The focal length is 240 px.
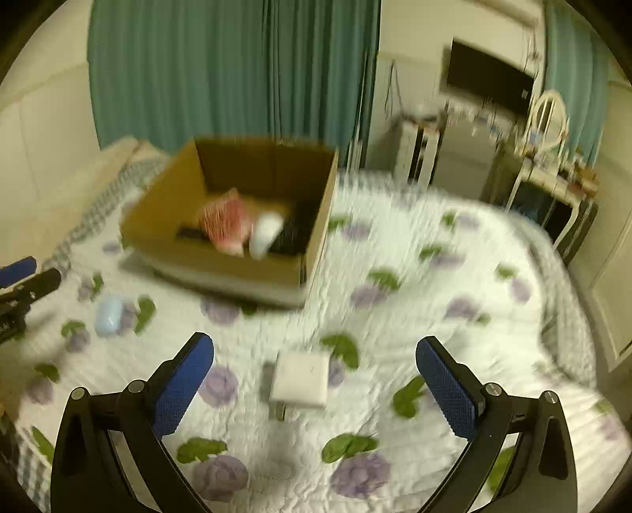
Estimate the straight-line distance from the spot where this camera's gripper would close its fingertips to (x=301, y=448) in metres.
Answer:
0.12

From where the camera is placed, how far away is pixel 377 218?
0.37 metres

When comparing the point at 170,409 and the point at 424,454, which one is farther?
the point at 424,454

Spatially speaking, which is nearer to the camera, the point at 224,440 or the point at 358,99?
the point at 224,440

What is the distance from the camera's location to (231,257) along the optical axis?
0.671 ft

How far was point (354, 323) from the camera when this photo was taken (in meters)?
0.25

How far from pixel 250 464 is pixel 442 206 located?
448mm

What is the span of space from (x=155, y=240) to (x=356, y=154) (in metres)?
2.07

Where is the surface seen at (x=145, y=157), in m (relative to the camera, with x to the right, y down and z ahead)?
(-0.542, -0.345, 0.580)

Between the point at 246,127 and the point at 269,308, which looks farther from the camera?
the point at 246,127

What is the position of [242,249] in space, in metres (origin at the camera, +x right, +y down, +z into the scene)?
(-0.096, -0.021, 0.310)

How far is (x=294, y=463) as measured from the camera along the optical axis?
14.6 cm

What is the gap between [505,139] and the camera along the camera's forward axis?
1.32 meters

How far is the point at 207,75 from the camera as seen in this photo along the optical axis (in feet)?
3.42

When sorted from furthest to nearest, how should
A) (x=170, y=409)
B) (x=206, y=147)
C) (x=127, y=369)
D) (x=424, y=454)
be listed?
(x=206, y=147), (x=127, y=369), (x=424, y=454), (x=170, y=409)

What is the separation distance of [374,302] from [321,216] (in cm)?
11.4

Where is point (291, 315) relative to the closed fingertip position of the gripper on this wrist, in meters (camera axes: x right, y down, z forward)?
(-0.029, 0.020, 0.146)

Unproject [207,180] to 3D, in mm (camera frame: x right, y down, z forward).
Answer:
(-182, -144, 366)

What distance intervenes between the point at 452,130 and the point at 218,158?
1548mm

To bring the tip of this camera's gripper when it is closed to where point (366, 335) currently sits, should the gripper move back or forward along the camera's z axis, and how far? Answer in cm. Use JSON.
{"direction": "forward", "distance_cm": 10.0}

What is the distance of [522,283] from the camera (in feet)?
0.80

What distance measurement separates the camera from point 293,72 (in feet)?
5.28

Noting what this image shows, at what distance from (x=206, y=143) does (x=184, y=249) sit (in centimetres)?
19.8

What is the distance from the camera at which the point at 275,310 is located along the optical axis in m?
0.27

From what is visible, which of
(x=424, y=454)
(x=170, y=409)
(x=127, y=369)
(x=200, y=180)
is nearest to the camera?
(x=170, y=409)

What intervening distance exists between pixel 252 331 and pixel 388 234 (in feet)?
0.76

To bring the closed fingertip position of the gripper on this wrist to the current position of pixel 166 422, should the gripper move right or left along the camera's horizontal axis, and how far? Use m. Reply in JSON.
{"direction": "left", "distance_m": 0.051}
